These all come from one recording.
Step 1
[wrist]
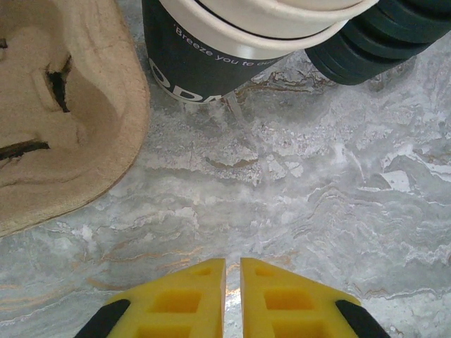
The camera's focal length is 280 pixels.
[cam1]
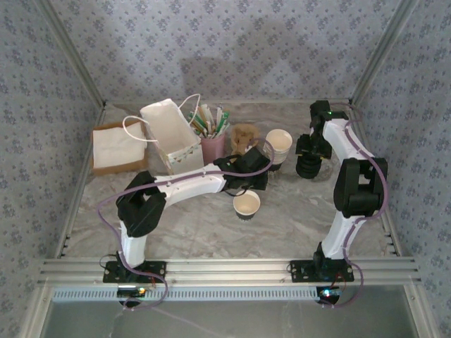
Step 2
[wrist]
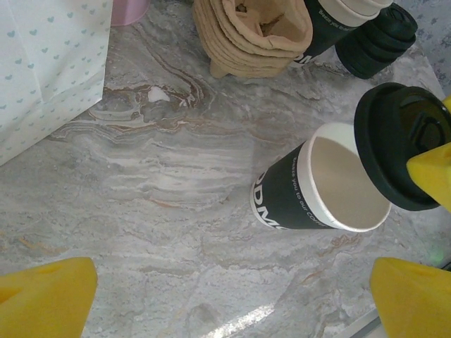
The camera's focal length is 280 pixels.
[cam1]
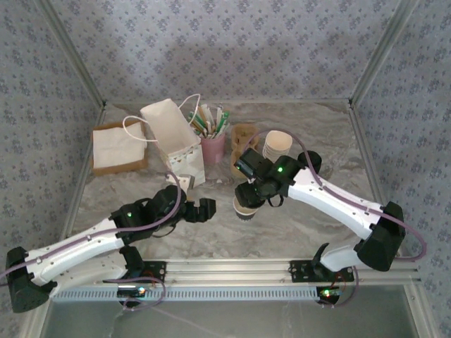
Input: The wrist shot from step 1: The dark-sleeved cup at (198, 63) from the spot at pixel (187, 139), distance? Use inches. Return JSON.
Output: {"estimate_in": 3.0}
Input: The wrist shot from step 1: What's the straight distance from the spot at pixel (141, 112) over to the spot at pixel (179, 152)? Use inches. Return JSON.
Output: {"estimate_in": 3.5}
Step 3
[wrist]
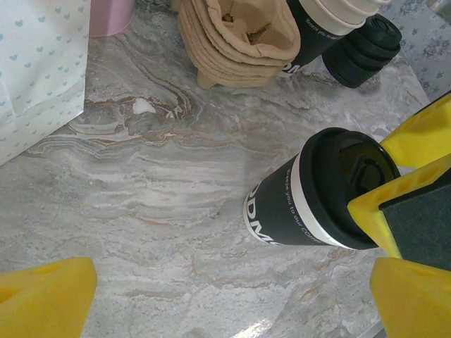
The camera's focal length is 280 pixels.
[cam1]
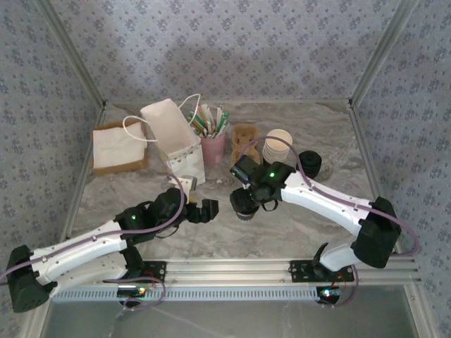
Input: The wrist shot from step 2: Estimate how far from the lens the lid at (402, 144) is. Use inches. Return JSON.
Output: {"estimate_in": 6.2}
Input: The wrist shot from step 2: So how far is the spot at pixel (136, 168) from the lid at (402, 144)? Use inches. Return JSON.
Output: {"estimate_in": 8.1}
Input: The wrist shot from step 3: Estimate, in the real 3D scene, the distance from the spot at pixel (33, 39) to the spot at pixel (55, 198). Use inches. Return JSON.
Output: {"estimate_in": 4.8}
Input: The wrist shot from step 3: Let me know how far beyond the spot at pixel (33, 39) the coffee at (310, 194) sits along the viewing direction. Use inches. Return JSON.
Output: {"estimate_in": 1.6}
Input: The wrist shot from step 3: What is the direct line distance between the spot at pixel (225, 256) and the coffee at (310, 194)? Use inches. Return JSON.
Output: {"estimate_in": 4.7}
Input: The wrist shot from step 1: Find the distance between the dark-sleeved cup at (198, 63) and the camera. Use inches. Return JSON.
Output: {"estimate_in": 4.7}
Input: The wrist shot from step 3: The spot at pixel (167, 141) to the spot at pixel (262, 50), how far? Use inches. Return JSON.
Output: {"estimate_in": 4.8}
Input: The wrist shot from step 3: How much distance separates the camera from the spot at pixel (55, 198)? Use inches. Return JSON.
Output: {"estimate_in": 8.3}
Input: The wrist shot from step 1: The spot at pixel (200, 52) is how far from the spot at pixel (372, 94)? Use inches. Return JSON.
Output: {"estimate_in": 8.0}
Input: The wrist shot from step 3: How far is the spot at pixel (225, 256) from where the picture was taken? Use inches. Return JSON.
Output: {"estimate_in": 10.1}
